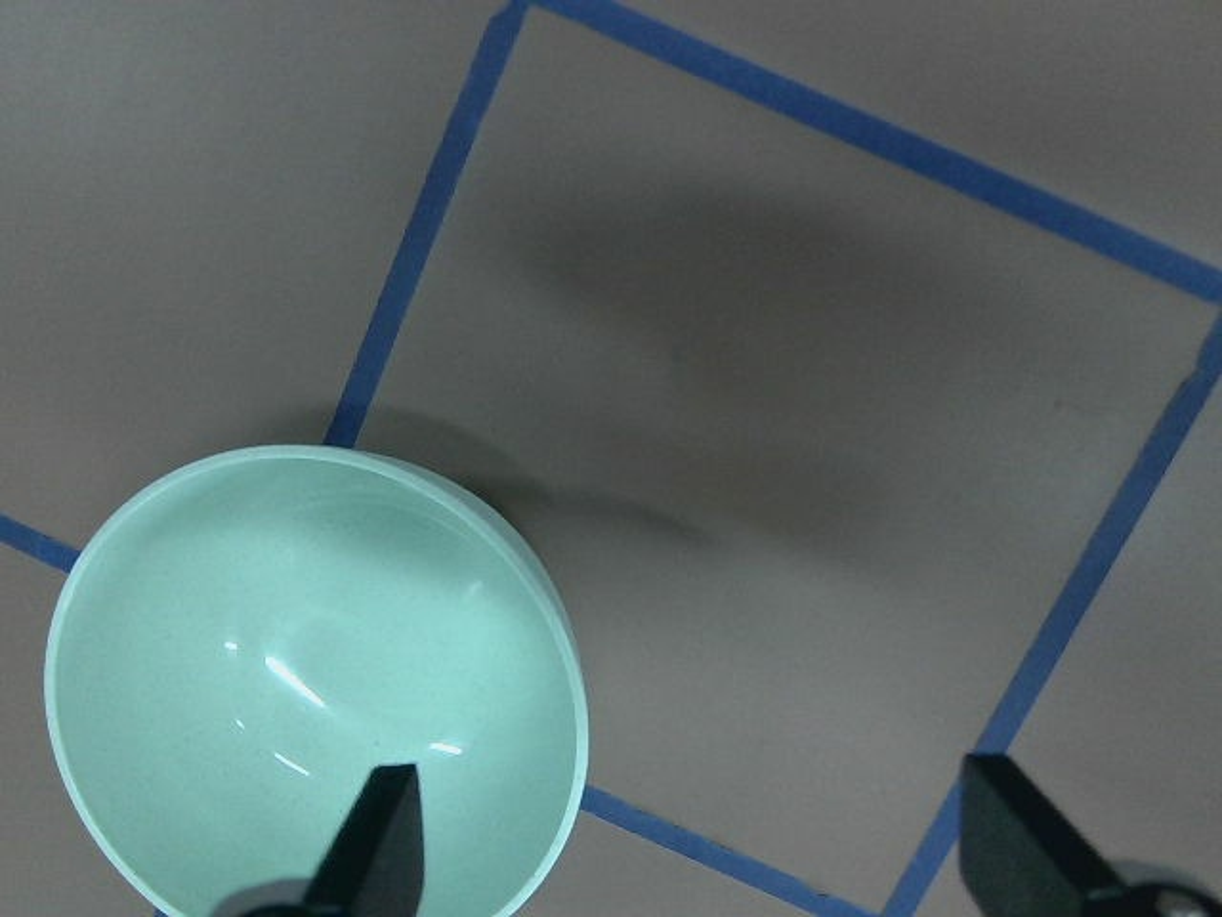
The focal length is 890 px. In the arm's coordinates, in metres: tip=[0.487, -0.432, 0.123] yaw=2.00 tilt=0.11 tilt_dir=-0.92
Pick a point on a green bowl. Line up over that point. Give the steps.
Green bowl: at (291, 619)
Going straight down, the gripper lands at: (698, 587)
Offset right in the image ≈ -0.132 m
Offset up in the image ≈ -0.009 m
Image right, in the arm's axes = (cos(yaw), sin(yaw)) = (cos(2.00), sin(2.00)) = (-0.416, 0.909)
Image up, in the arm's axes = (-sin(yaw), cos(yaw)) = (-0.909, -0.416)
Move = offset right × image right + offset up × image up = -0.132 × (-0.416, 0.909) + (-0.009) × (-0.909, -0.416) = (0.063, -0.116) m
Target = tip + move = (0.487, -0.432) + (0.063, -0.116) = (0.550, -0.548) m
Length of the move = √(0.063² + (-0.116)²) = 0.132 m
Lined up to begin with (within 0.02 m)? 0.132 ≥ 0.02, so no
